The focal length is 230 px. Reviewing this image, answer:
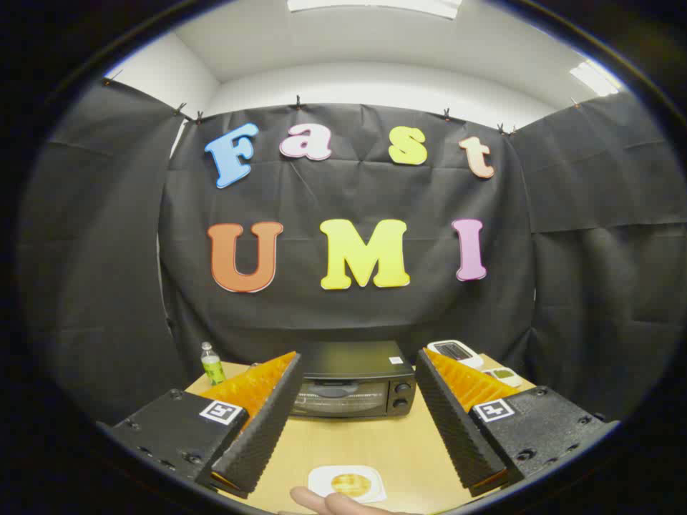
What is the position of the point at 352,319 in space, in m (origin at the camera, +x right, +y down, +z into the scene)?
(0.033, 0.280, 0.896)

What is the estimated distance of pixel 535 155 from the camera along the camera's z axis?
0.85 metres

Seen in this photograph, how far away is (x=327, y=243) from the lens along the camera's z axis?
93.4 centimetres

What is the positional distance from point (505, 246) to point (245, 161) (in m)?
1.34

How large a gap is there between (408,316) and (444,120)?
4.021 feet

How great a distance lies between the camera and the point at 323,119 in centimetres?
98.2

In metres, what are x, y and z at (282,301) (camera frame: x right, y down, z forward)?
(-0.246, 0.199, 0.900)

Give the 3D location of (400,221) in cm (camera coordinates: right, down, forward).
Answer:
(23.7, -17.6, 95.5)

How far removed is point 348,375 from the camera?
1.562 ft

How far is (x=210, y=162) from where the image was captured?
93.5cm

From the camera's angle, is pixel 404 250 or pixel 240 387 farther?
pixel 404 250

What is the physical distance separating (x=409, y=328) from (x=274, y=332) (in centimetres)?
55.5

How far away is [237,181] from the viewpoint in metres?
0.93

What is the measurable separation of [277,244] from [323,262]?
0.680 feet

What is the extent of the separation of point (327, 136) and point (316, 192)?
335 mm

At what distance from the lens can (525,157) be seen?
933 mm

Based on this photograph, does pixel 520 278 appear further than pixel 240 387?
Yes

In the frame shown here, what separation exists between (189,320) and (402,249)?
1003 millimetres

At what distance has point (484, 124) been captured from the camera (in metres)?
1.03

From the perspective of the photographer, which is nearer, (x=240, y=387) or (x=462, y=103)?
(x=240, y=387)

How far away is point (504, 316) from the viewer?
36.49 inches
